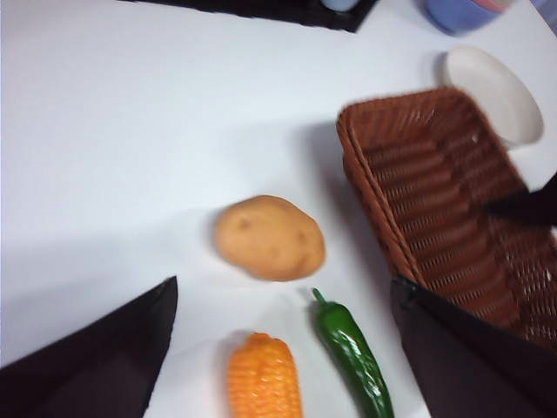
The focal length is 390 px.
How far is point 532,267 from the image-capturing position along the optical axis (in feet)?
1.250

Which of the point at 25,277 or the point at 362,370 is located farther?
the point at 362,370

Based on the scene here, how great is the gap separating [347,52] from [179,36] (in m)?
0.233

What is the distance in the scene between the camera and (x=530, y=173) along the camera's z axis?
1.924 feet

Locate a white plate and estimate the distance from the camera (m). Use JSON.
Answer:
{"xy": [492, 91], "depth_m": 0.650}

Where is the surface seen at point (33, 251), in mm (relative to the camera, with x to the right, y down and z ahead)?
(-179, 30, 283)

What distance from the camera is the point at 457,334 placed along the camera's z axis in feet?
0.299

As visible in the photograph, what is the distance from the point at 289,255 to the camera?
298 mm

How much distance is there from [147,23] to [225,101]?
11.9 centimetres

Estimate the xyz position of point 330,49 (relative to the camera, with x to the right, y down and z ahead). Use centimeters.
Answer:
(6.1, -21.6, 53.4)

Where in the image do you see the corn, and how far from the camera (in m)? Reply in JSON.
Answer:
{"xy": [263, 383], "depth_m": 0.250}

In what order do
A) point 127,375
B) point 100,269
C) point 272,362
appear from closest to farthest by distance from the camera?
point 127,375, point 272,362, point 100,269

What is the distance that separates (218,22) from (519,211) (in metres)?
0.384

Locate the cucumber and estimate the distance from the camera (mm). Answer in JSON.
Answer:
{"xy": [352, 353], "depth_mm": 309}

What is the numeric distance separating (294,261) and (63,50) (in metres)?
0.291

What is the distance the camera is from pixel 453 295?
0.391m

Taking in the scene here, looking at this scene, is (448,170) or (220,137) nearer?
(220,137)

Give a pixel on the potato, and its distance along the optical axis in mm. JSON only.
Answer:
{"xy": [271, 238], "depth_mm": 296}

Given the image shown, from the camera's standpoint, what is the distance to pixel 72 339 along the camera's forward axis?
8.9 cm

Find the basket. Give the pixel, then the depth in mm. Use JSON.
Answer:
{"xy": [435, 192], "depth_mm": 438}

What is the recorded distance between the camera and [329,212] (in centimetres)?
40.5

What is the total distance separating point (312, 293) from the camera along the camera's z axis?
0.356 m
